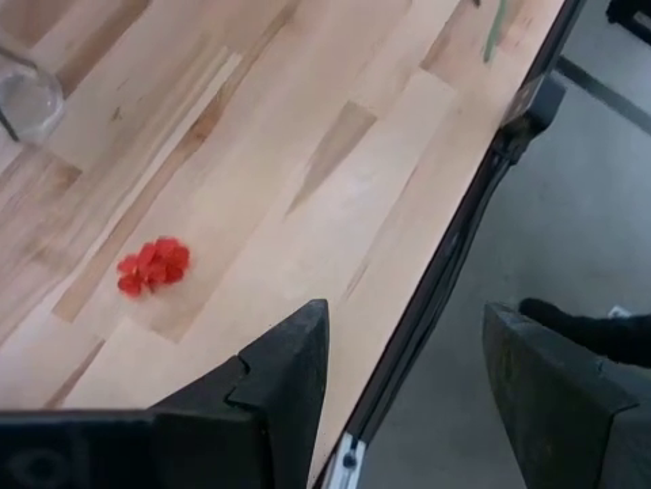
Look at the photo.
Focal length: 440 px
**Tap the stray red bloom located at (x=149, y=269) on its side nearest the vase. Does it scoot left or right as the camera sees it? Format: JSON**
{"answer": "right"}

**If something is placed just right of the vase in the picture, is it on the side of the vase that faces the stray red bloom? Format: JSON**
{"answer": "yes"}

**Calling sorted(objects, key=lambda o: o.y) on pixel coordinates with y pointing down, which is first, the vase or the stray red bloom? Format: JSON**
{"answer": "the vase"}

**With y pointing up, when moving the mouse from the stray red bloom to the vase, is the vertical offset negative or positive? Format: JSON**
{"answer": "positive"}

